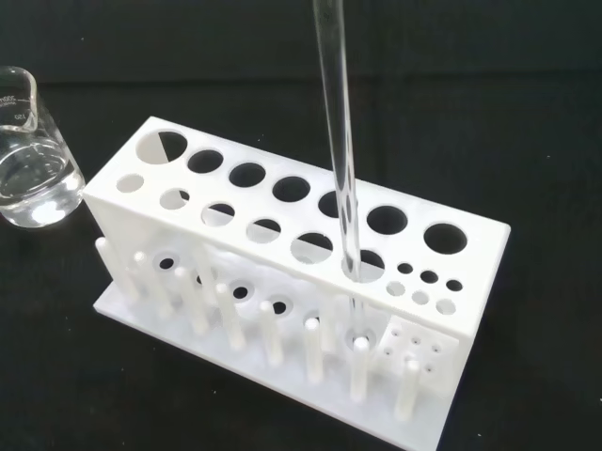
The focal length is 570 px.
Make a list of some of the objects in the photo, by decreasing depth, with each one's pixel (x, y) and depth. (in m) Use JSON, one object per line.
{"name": "glass beaker", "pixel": [41, 182], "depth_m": 0.404}
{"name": "white test tube rack", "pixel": [225, 253], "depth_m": 0.397}
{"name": "clear glass tube", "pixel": [329, 18], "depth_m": 0.158}

